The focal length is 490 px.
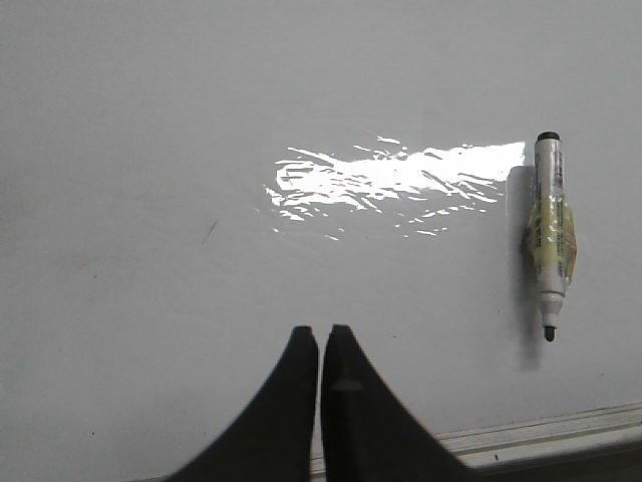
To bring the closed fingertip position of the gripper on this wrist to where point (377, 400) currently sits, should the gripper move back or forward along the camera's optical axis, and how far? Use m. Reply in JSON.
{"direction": "back", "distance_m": 0.035}

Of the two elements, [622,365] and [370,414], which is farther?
[622,365]

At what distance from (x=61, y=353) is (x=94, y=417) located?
0.03 metres

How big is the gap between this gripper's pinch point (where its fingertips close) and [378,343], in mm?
138

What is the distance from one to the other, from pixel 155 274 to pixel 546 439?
0.21m

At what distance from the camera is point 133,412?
0.23m

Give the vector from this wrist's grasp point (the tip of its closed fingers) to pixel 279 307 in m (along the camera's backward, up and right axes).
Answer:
(-0.134, -0.011, -0.021)

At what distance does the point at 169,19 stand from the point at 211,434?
24.8 centimetres

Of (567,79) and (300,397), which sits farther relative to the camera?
(567,79)

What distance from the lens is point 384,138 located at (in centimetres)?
29.9

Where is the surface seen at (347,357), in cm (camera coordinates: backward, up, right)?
(-9.5, -2.6, 0.5)

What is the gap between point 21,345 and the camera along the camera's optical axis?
23.1 centimetres

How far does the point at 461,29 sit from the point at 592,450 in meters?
0.26

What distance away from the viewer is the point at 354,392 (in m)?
0.08

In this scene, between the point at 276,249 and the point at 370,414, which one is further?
the point at 276,249

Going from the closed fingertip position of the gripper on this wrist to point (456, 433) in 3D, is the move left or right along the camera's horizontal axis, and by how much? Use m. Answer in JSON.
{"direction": "right", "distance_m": 0.064}

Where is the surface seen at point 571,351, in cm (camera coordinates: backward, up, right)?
(-25.7, -6.7, 12.8)

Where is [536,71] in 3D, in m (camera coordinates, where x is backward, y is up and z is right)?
(-0.333, 0.099, 0.143)

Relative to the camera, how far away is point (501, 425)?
0.24 metres

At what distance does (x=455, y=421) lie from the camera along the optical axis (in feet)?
0.78

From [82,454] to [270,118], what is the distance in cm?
19.5

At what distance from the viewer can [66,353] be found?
23.2 centimetres

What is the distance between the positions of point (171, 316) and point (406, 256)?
12.6 centimetres

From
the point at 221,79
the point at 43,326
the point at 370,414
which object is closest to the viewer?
the point at 370,414

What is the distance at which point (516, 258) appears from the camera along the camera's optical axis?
0.28 meters

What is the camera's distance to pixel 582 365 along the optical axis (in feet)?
0.83

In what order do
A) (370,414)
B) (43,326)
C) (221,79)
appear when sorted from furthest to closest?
(221,79), (43,326), (370,414)
